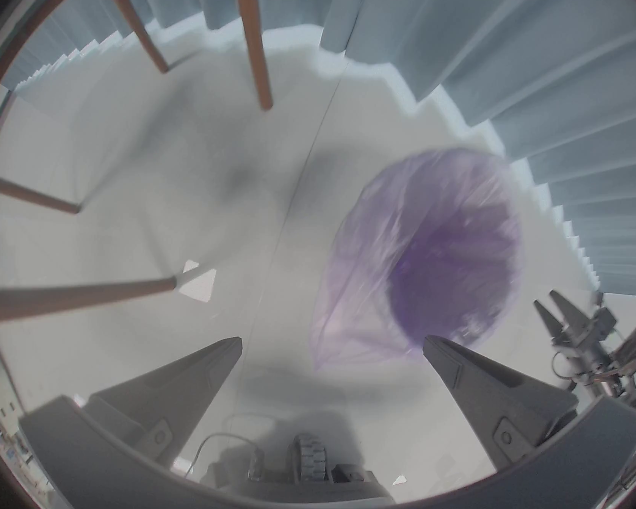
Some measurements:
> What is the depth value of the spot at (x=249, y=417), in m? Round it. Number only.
0.38
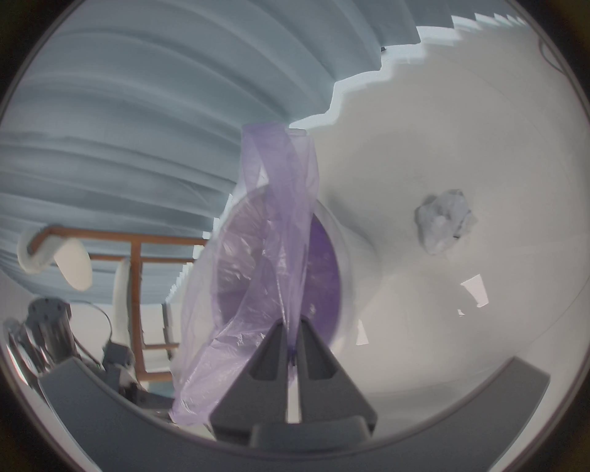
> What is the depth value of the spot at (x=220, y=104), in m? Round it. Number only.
0.28
